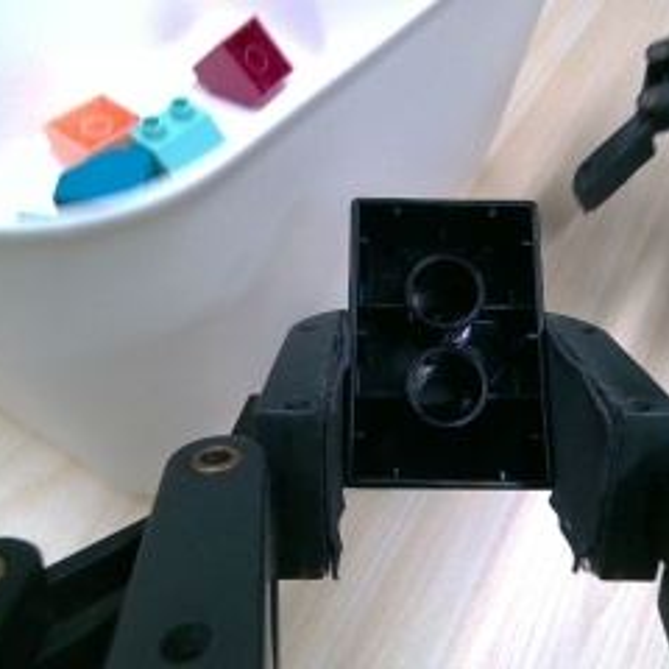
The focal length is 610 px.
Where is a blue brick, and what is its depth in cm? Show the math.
Pixel: (177, 132)
Opposite edges: (151, 151), (208, 116)
Size in pixels = √((208 − 151)² + (151 − 116)²) = 67 px
True size ≈ 2.9 cm
Distance = focal length × true size ÷ size in pixels = 610 × 2.9 ÷ 67 = 26.4 cm
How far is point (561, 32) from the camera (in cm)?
40.0
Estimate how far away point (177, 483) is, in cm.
6.6
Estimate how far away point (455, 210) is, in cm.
11.4
